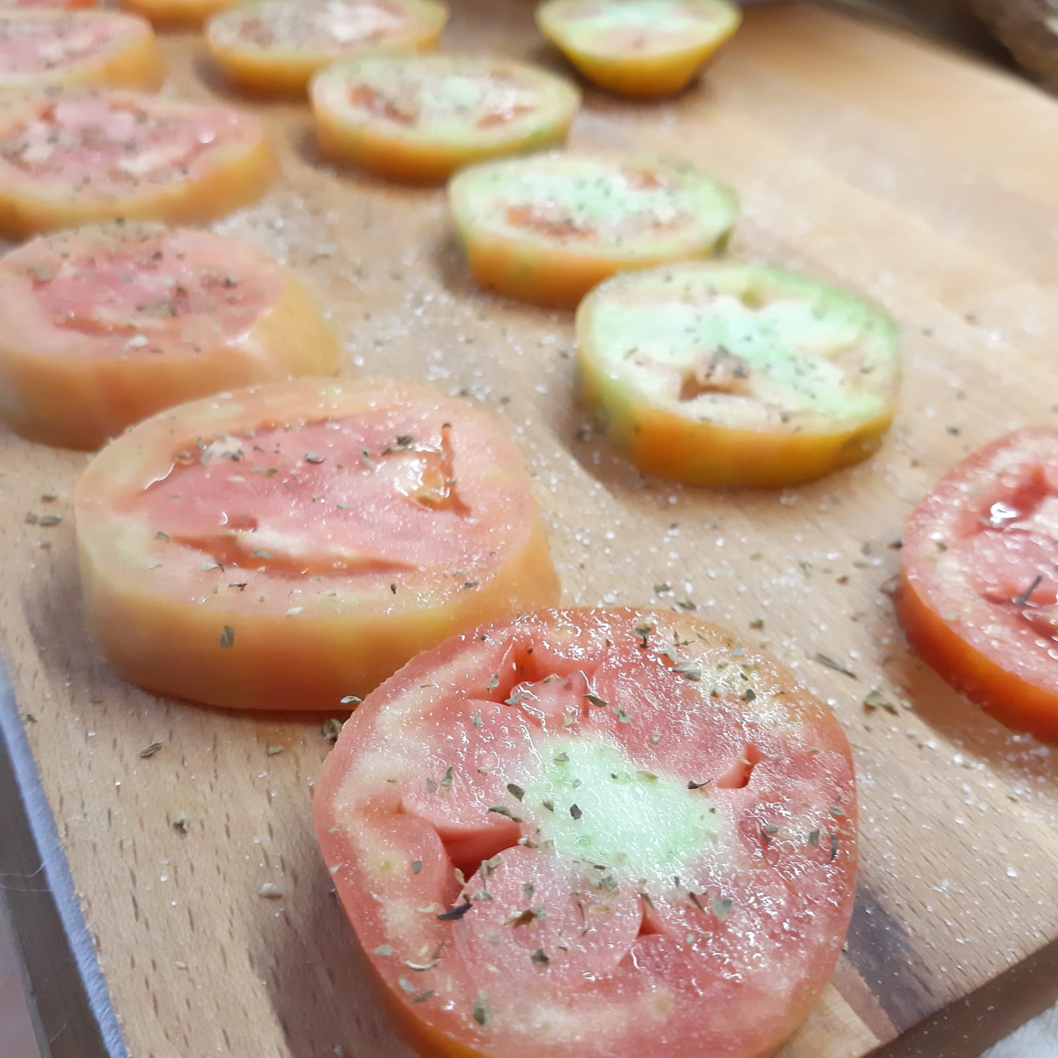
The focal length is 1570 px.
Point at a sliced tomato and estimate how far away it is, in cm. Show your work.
Location: (305, 539)
Opposite edges: (84, 574), (533, 506)
Size in the image = √((533 − 84)² + (574 − 506)²) = 454 px
Physical size ≈ 6.7 cm
Depth = focal length × physical size ÷ size in the image = 1570 × 6.7 ÷ 454 = 23.2 cm
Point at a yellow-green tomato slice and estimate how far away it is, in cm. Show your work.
Location: (735, 373)
Opposite edges: (580, 354), (894, 393)
Size in the image = √((894 − 580)² + (393 − 354)²) = 316 px
Physical size ≈ 5.6 cm
Depth = focal length × physical size ÷ size in the image = 1570 × 5.6 ÷ 316 = 27.8 cm
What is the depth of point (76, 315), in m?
0.27
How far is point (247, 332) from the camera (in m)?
0.27
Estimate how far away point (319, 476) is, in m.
0.24
